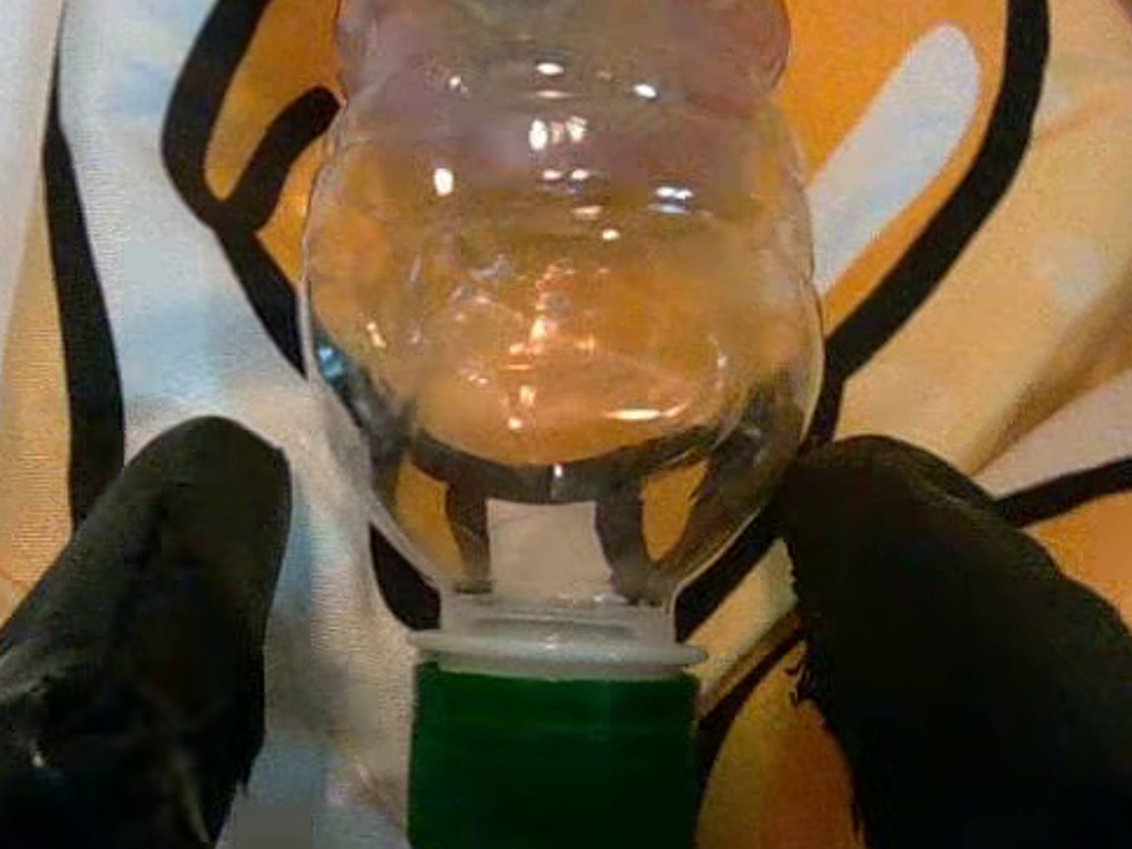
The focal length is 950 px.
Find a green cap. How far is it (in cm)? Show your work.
Position in the image: (550, 789)
Endpoints: (410, 775), (697, 791)
Size in pixels = √((697 − 410)² + (791 − 775)²) = 287 px
True size ≈ 2.7 cm
Depth = focal length × true size ÷ size in pixels = 950 × 2.7 ÷ 287 = 8.9 cm
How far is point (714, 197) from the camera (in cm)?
9.2
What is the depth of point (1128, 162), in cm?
12.2
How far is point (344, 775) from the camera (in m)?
0.107
